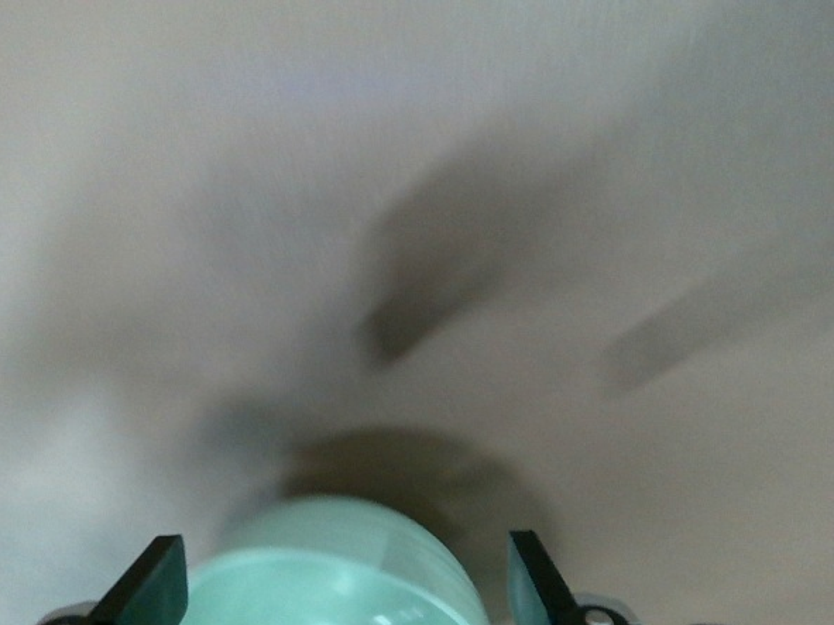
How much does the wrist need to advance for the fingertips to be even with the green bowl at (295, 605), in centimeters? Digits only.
7.0
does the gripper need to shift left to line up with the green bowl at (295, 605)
Yes.
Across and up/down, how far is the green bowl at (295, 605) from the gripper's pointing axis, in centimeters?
left by 2.8; down by 6.6
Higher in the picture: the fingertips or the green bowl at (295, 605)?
The fingertips.
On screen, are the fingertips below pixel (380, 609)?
No.
